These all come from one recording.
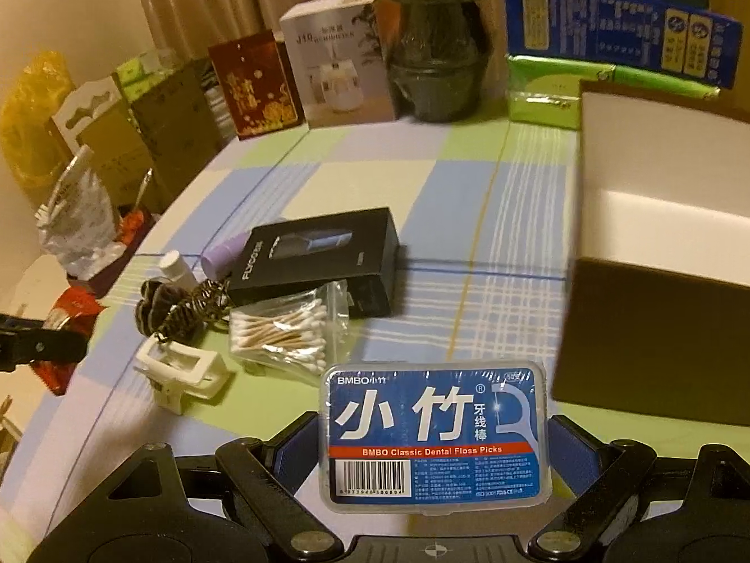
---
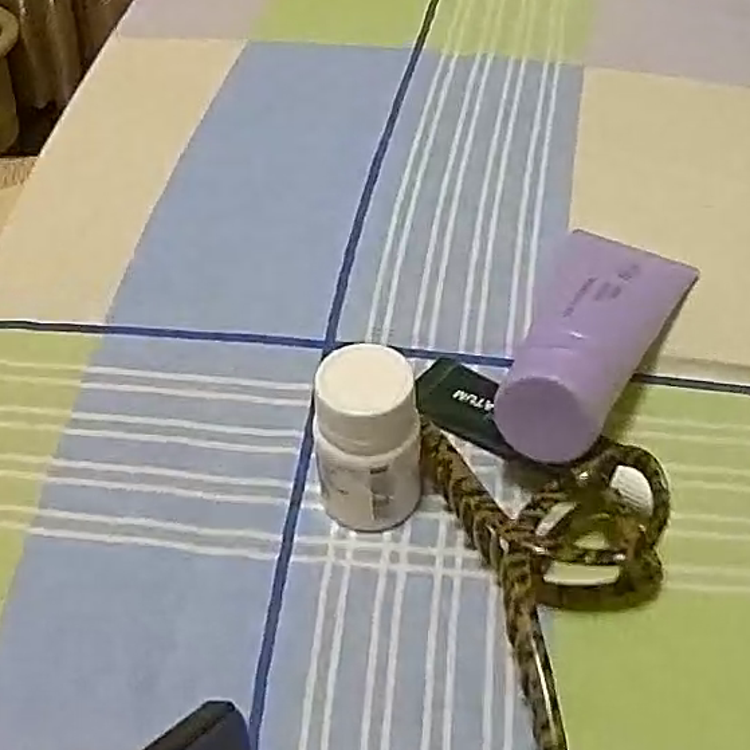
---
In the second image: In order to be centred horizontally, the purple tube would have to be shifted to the left.
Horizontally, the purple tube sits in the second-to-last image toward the left.
